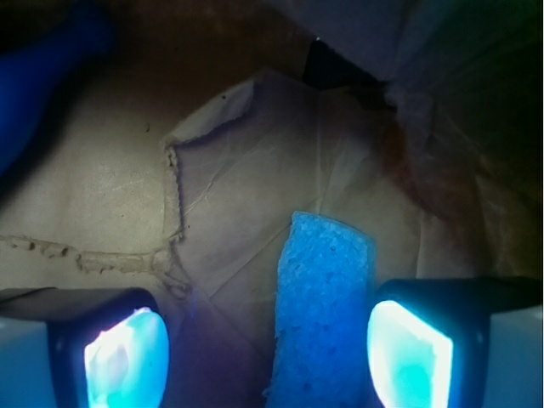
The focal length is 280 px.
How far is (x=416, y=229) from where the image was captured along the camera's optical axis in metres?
0.089

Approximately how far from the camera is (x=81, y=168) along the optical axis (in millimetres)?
86

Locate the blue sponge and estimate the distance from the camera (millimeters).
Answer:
[323,305], 78 millimeters

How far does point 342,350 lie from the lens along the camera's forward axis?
3.00 inches

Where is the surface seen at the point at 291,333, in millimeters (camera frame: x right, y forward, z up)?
(10, 80, -36)

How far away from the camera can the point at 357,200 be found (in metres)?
0.092

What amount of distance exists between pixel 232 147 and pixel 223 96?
18 mm

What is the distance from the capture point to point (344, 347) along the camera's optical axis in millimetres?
76

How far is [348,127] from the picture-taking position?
94mm

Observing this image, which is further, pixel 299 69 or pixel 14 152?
pixel 299 69

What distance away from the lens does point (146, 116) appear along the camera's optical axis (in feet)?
0.300

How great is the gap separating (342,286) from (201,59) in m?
0.088

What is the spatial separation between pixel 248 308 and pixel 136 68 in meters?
0.088

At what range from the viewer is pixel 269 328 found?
0.304 ft

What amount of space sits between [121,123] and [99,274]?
0.160 feet

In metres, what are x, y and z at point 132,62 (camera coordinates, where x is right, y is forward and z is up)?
(-0.043, 0.091, 0.049)
